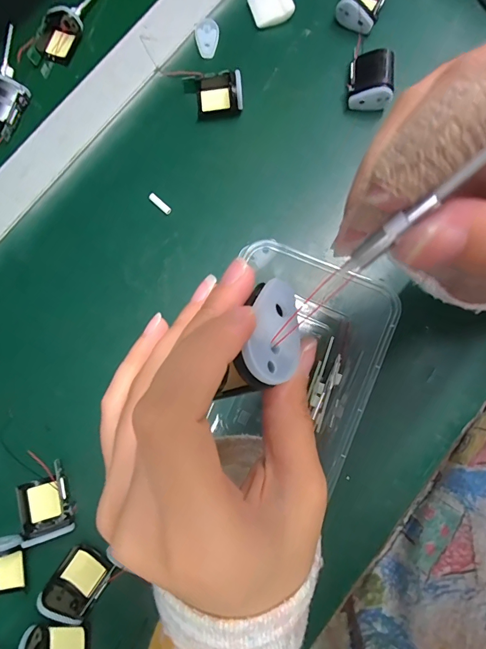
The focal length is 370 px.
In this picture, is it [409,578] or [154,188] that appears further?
[154,188]

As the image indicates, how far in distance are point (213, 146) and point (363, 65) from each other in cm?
14.5

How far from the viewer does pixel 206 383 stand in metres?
0.088

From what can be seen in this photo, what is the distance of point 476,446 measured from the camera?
25.9 centimetres

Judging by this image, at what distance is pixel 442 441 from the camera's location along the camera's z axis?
0.933 feet

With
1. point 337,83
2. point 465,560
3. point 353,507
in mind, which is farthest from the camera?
point 337,83

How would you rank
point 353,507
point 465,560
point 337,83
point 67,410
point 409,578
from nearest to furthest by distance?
point 465,560, point 409,578, point 353,507, point 67,410, point 337,83

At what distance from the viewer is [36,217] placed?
0.330 meters

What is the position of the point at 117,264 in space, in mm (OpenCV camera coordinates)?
(-108, -51, 320)

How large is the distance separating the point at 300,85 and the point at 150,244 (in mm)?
202

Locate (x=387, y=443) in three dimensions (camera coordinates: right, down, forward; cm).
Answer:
(11.0, 9.0, 28.5)

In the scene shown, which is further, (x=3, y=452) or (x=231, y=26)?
(x=231, y=26)

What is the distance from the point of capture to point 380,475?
0.926ft

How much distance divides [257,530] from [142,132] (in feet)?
1.122

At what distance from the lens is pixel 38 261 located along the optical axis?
12.69 inches

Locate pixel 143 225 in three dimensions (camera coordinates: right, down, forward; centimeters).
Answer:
(-8.6, -8.6, 32.3)

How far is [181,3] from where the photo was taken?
0.358 m

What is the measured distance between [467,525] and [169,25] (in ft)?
1.565

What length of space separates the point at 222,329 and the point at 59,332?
26.6cm

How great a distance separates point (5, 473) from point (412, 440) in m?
0.319

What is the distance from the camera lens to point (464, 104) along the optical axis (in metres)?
0.072

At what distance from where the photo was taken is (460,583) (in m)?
0.207

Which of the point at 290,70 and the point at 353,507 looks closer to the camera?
the point at 353,507
